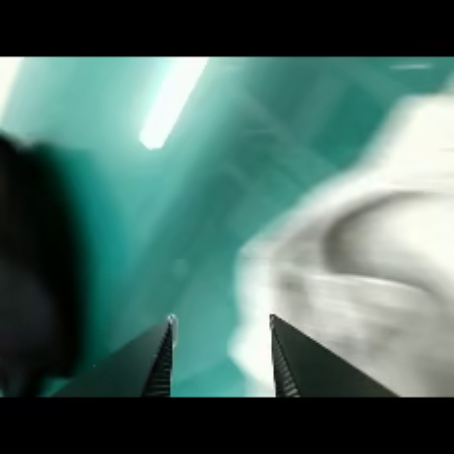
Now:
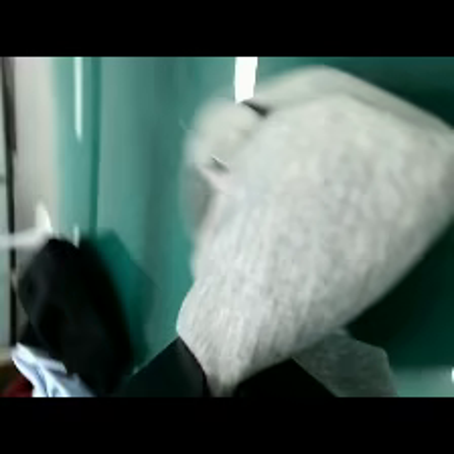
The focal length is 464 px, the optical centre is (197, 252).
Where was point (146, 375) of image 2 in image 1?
on the gripper
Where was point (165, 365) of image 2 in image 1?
on the gripper
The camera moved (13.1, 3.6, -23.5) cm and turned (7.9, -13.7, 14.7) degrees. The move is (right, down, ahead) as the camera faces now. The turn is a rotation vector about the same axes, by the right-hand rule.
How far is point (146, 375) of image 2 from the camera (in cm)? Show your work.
Same point in image 1: it moves with the camera, so can't triangulate
Depth ≈ 11.9 cm
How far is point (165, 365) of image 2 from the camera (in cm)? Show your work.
Same point in image 1: it moves with the camera, so can't triangulate
Depth ≈ 12.3 cm
